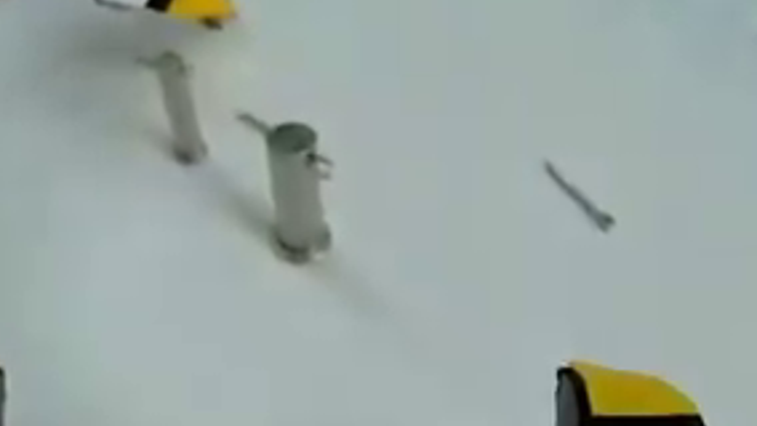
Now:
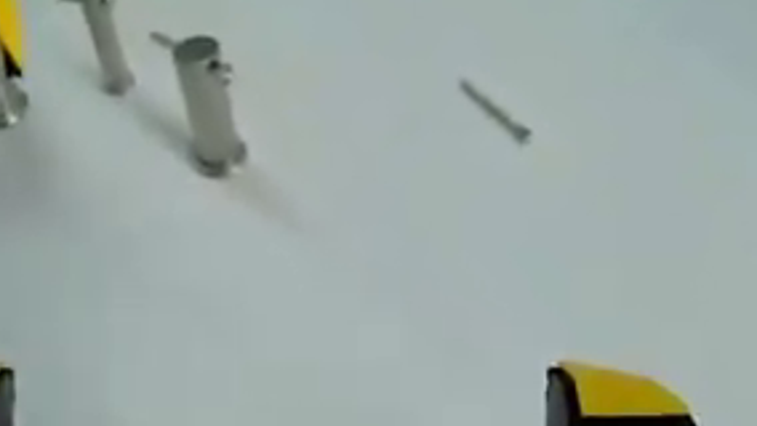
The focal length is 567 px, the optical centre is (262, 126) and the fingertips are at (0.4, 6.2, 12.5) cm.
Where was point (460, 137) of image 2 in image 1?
[542, 223]
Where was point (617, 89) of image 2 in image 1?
[688, 167]
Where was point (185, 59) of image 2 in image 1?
[279, 148]
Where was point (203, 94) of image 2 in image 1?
[296, 183]
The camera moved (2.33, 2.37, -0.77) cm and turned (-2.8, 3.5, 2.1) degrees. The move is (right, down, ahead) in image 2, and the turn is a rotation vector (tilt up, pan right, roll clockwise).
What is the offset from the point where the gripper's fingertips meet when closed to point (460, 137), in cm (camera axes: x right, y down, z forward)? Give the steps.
Same point in image 1: (542, 223)
Lens distortion: too large to triangulate
Estimated depth ≈ 26.4 cm
Right of the camera ≈ 9.6 cm
Down from the camera ≈ 0.5 cm
From the fingertips = (right, down, depth) - fingertips = (9.6, 0.5, 26.4) - (0.4, 6.2, 12.5) = (9.2, -5.7, 13.9) cm
Between the fingers? no
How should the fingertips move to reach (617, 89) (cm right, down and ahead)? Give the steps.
Same point in image 1: (688, 167)
Lens distortion: too large to triangulate
Estimated depth ≈ 27.7 cm
Right of the camera ≈ 20.1 cm
Down from the camera ≈ -2.1 cm
From the fingertips = (right, down, depth) - fingertips = (20.1, -2.1, 27.7) - (0.4, 6.2, 12.5) = (19.7, -8.3, 15.2) cm
Between the fingers? no
